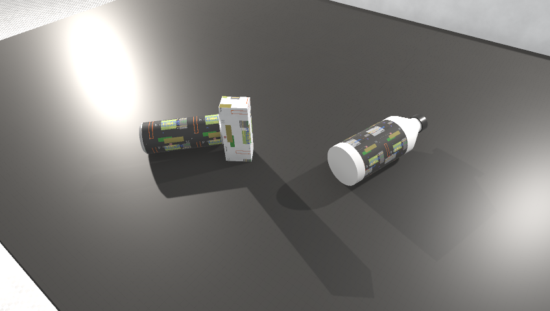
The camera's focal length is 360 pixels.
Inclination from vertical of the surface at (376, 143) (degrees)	64°
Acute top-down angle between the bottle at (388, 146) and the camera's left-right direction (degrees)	35°
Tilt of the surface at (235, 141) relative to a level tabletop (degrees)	90°
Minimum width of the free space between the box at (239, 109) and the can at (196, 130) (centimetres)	0.6 centimetres
